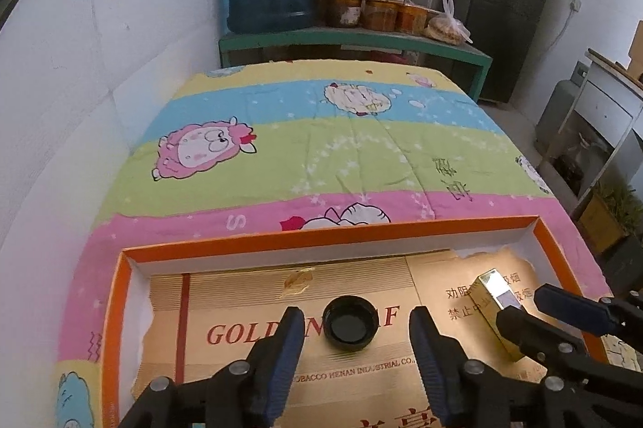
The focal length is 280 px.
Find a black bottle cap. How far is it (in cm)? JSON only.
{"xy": [349, 323], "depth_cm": 15.0}
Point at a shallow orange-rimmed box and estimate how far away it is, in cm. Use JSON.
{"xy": [317, 238], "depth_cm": 15.9}
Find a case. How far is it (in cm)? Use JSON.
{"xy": [497, 301], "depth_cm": 15.3}
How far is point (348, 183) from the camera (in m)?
0.229
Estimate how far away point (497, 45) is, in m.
1.354
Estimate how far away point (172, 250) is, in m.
0.139
